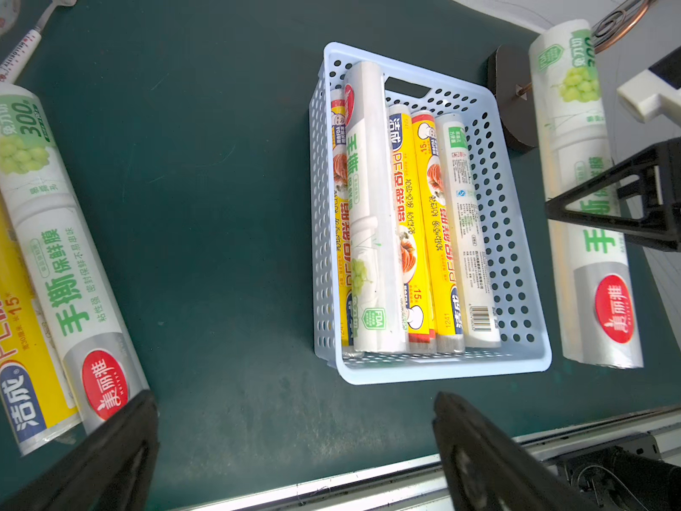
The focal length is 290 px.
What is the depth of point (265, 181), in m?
0.347
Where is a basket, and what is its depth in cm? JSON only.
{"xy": [510, 263], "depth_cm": 34.8}
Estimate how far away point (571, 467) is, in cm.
37.5
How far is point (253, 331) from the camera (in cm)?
30.2
